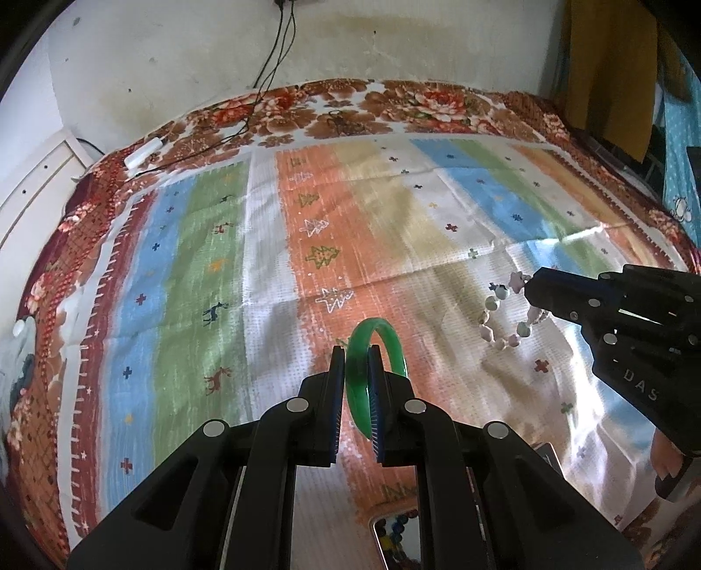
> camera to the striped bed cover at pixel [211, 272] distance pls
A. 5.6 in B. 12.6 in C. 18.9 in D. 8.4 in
B. 12.6 in
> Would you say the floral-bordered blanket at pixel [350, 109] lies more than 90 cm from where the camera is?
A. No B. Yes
A. No
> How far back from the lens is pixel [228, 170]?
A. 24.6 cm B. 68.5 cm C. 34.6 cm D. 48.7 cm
D. 48.7 cm
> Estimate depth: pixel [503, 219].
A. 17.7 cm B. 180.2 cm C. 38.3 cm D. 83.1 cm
C. 38.3 cm
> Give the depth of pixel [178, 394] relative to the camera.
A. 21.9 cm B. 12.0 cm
A. 21.9 cm
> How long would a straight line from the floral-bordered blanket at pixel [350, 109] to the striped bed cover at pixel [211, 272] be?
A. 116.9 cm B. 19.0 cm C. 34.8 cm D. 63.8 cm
D. 63.8 cm
